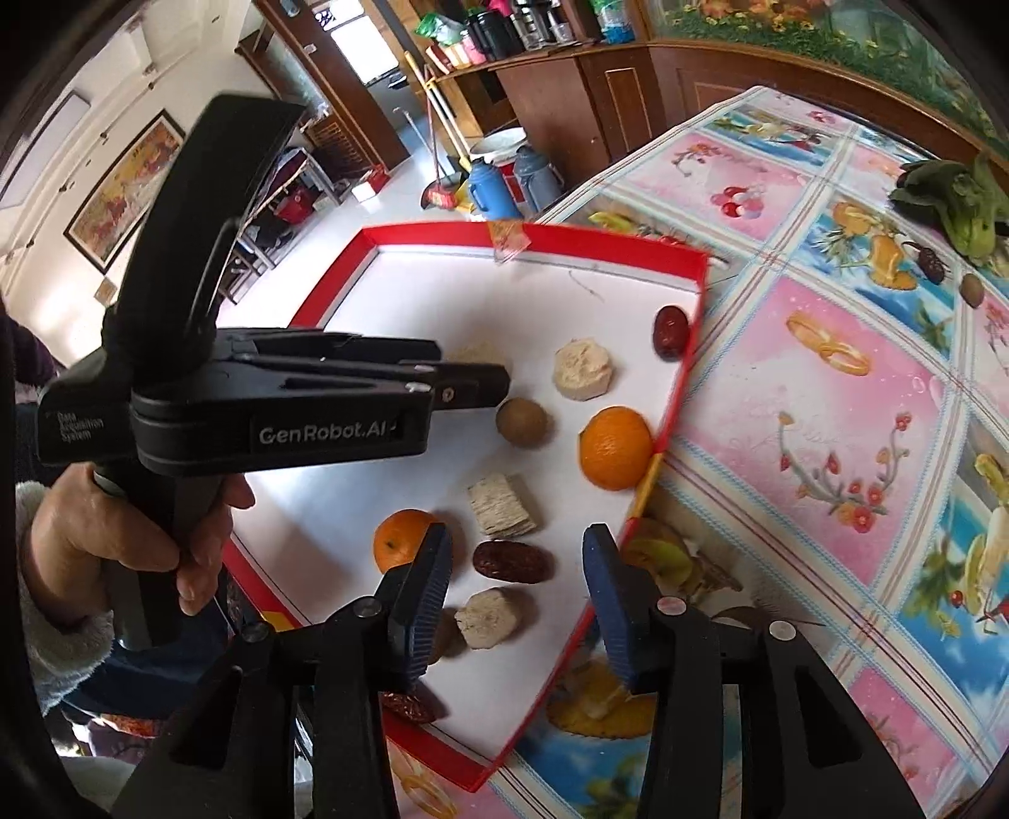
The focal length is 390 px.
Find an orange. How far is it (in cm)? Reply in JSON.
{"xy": [615, 447], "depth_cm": 13.7}
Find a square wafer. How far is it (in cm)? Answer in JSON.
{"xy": [502, 504], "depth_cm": 14.6}
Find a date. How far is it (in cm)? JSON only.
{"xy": [511, 562], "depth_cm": 14.3}
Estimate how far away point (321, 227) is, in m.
2.72
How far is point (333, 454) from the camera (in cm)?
8.9
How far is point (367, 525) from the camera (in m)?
0.19
